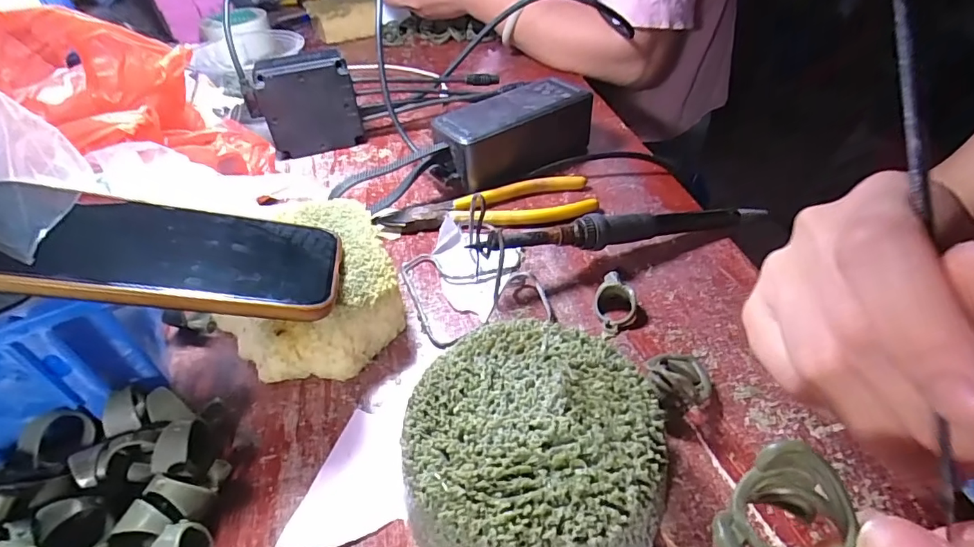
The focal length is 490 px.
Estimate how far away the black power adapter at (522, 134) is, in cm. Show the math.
Opposite edges: (450, 157), (592, 105)
Actual span across the line of sight ≈ 12.3 cm
Span in pixels = √((592 − 450)² + (157 − 105)²) = 151 px
Distance from the camera = focal length × actual span / span in pixels = 490 × 12.3 / 151 = 39.9 cm
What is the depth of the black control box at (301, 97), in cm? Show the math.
Opposite edges: (296, 55), (317, 154)
Actual span across the line of sight ≈ 9.1 cm
Span in pixels = √((317 − 296)² + (154 − 55)²) = 101 px
Distance from the camera = focal length × actual span / span in pixels = 490 × 9.1 / 101 = 44.1 cm
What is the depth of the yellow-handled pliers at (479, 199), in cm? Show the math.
Opposite edges: (375, 223), (585, 177)
Actual span across the line of sight ≈ 15.9 cm
Span in pixels = √((585 − 375)² + (223 − 177)²) = 215 px
Distance from the camera = focal length × actual span / span in pixels = 490 × 15.9 / 215 = 36.2 cm
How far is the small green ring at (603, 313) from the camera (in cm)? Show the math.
Opposite edges: (614, 270), (614, 336)
Actual span across the line of sight ≈ 3.8 cm
Span in pixels = 336 − 270 = 66 px
Distance from the camera = focal length × actual span / span in pixels = 490 × 3.8 / 66 = 28.2 cm
